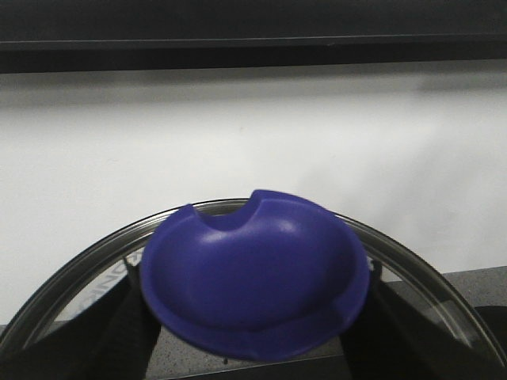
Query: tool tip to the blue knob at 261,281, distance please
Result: 11mm
